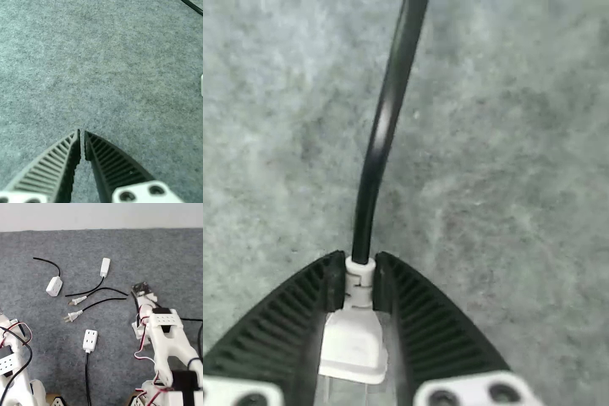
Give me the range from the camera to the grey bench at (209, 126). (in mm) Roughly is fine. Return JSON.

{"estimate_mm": 117}

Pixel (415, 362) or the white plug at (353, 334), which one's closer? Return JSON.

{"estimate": "pixel (415, 362)"}

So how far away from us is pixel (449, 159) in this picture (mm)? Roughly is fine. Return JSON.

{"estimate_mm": 129}

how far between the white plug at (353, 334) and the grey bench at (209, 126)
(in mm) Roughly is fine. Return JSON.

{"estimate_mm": 82}

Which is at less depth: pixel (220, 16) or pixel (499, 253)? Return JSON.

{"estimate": "pixel (220, 16)"}

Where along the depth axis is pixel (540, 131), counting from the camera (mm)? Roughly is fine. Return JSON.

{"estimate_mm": 130}

